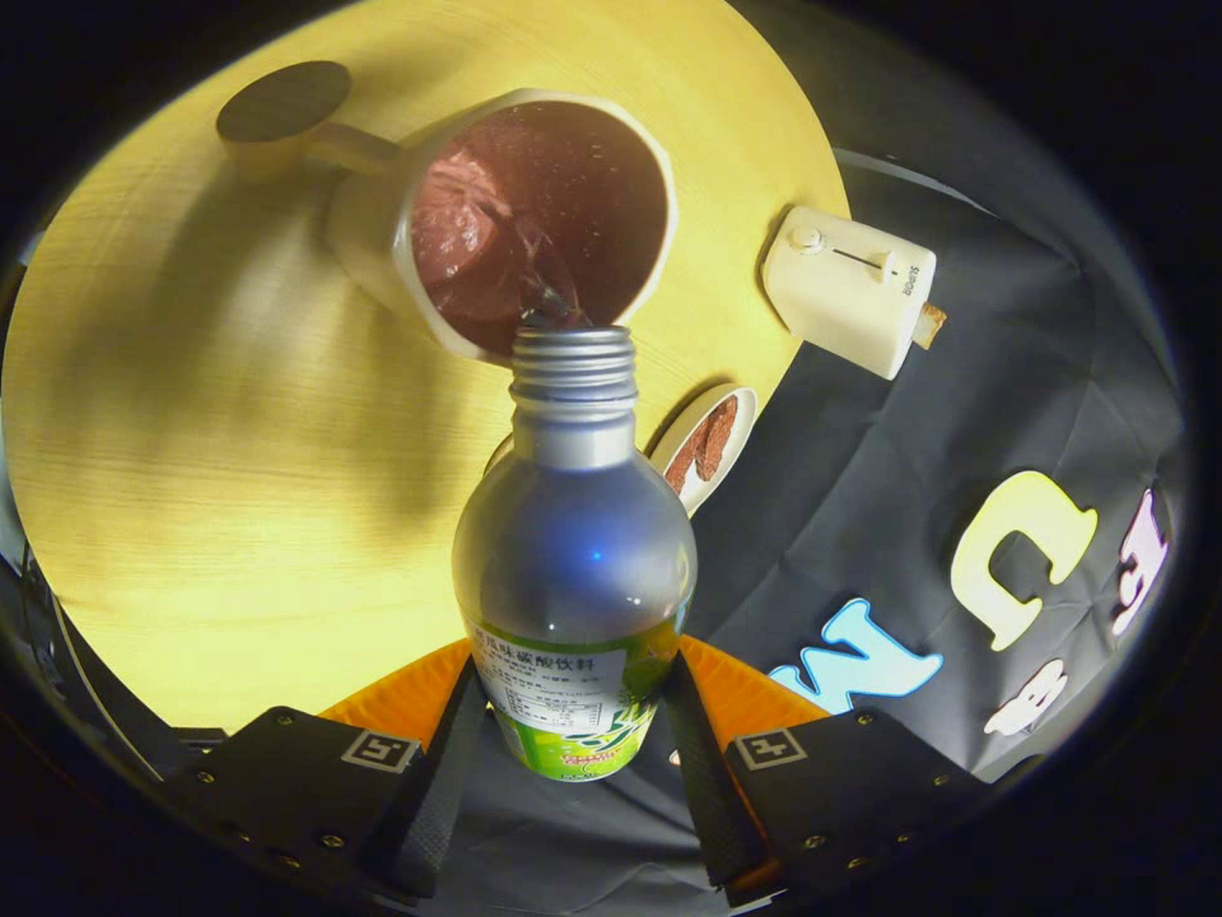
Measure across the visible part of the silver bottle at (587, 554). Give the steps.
True size: about 5.6 cm
Opposite edges: (453, 554), (695, 554)
Size in the image = 695 - 453 = 242 px
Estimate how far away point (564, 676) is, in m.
0.089
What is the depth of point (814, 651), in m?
0.599
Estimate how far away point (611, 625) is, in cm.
8.2
